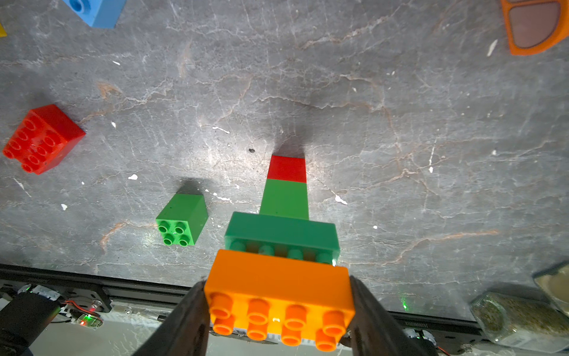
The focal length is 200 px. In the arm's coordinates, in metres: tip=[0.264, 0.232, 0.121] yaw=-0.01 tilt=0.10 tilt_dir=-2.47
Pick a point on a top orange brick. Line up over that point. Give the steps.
Top orange brick: pixel (279, 276)
Spot straight below the gripper: (280, 291)
Offset right in the picture: about 0.000 m
Offset up in the picture: about 0.012 m
Picture right, in the arm's axes = (cos(yaw), sin(yaw)) = (cos(-0.01), sin(-0.01)) = (1.000, -0.010)
Picture up, in the arm's axes = (-sin(yaw), cos(yaw)) = (0.010, 1.000)
Move = offset right * picture right + offset up * picture up = 0.000 * (1.000, -0.010) + 0.012 * (0.010, 1.000) = (0.000, 0.012) m
Goal = tip + move = (0.264, 0.232) + (0.000, 0.012) = (0.264, 0.244) m
Distance to move = sqrt(0.000^2 + 0.012^2) = 0.012 m
Lined up before moving (within 0.02 m)? 0.012 < 0.02, so yes
